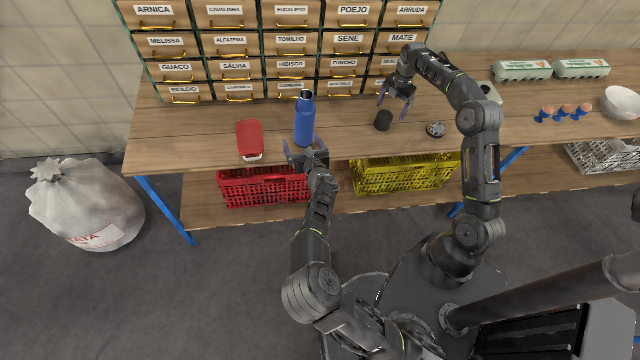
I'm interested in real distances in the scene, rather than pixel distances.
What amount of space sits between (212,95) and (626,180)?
2.699 meters

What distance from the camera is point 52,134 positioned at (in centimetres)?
177.6

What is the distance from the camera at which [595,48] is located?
1849 millimetres

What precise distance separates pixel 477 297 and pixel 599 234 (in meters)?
1.922

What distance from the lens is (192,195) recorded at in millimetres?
1730

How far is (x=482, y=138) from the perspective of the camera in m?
0.773

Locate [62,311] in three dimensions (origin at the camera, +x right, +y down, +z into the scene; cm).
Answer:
(-136.1, 69.5, 160.2)

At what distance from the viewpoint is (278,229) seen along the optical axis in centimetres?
194.4

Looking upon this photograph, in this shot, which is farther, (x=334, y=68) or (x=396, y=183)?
(x=396, y=183)

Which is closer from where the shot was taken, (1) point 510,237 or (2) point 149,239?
(2) point 149,239

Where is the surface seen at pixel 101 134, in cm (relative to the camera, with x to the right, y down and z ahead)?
(-132.3, -27.5, 183.5)

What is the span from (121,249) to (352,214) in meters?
1.428

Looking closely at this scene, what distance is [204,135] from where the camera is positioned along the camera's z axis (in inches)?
47.83

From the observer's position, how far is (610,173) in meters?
2.094

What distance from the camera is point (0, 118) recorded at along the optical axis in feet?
5.332

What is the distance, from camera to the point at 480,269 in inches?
38.08

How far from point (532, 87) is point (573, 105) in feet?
0.677

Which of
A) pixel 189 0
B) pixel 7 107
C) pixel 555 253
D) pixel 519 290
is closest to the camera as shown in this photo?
pixel 519 290

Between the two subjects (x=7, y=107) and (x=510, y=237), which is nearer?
(x=7, y=107)

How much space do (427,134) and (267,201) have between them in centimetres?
92.5

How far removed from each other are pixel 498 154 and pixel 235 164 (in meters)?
0.871

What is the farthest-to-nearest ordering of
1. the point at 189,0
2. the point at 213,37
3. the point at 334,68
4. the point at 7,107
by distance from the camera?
the point at 7,107
the point at 334,68
the point at 213,37
the point at 189,0

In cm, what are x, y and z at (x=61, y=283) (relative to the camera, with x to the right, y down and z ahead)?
(-142.5, 57.0, 167.1)
